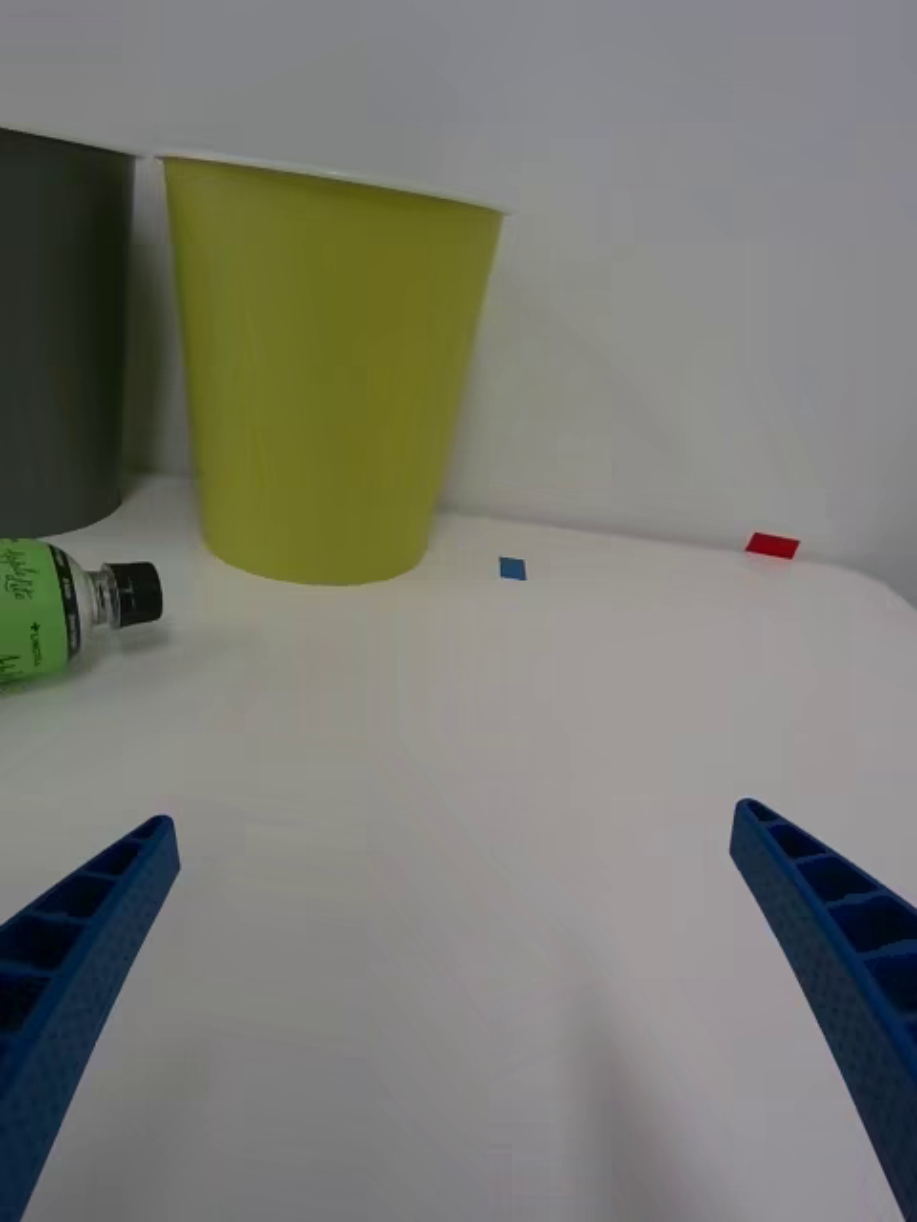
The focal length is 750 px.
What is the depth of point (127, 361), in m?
0.566
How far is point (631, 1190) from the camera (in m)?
0.193
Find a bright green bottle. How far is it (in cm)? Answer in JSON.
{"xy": [58, 608], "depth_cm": 32.5}
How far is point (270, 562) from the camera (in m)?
0.471
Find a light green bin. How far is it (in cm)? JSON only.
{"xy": [331, 363], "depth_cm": 40.6}
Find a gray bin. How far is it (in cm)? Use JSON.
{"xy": [58, 327], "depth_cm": 42.7}
